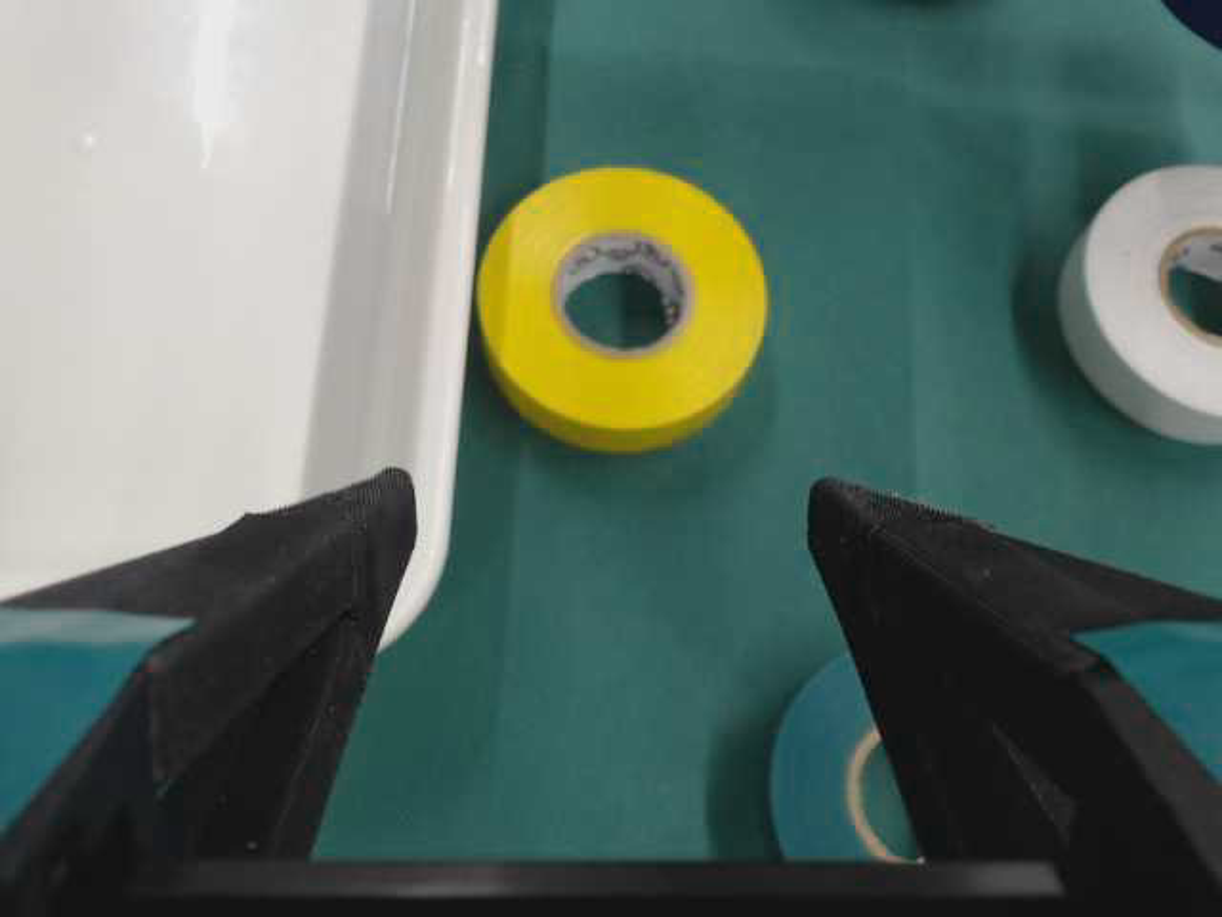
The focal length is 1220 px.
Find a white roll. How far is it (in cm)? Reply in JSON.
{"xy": [1152, 362], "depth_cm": 31.0}
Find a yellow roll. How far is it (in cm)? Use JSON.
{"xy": [600, 220], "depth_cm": 31.5}
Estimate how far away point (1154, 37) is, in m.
0.37
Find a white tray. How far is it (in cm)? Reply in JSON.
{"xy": [239, 180], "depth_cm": 33.2}
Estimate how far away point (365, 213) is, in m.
0.33
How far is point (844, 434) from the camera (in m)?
0.32
